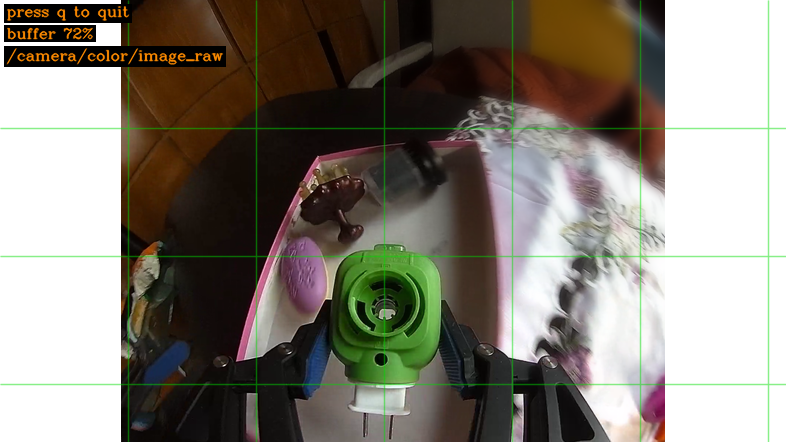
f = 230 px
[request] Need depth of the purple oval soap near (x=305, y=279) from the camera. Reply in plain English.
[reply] Roughly 6.3 inches from the viewpoint.
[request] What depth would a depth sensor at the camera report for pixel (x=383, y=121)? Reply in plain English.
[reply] It's roughly 12.7 inches from the lens.
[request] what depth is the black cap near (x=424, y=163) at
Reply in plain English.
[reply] Roughly 7.4 inches from the viewpoint.
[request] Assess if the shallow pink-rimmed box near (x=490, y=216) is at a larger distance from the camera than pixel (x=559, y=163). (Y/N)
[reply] N
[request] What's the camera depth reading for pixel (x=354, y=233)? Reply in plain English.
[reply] Pixel (x=354, y=233) sits about 7.5 inches away.
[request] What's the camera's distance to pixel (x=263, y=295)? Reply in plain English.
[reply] Approximately 6.7 inches.
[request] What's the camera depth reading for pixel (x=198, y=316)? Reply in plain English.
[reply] Pixel (x=198, y=316) sits about 7.6 inches away.
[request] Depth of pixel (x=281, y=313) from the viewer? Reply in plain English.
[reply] It's roughly 6.9 inches from the lens.
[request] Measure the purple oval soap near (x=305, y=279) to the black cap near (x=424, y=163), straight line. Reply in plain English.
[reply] Straight line: 5.3 inches.
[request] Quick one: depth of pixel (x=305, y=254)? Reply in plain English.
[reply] Around 7.0 inches.
